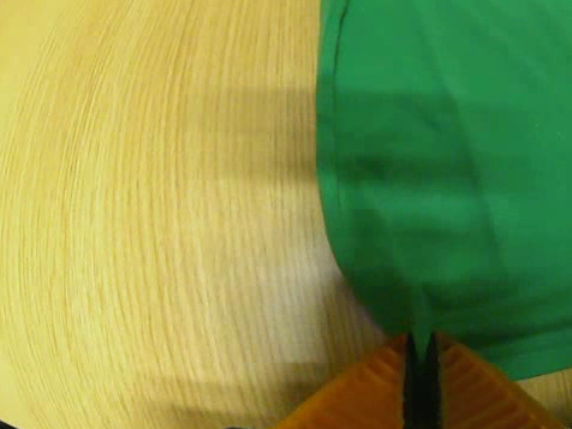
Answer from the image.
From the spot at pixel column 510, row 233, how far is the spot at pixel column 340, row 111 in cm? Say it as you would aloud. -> Ten centimetres
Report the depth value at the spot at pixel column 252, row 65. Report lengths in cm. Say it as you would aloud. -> Eighteen centimetres
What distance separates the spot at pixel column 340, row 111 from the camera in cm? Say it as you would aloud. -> Sixteen centimetres
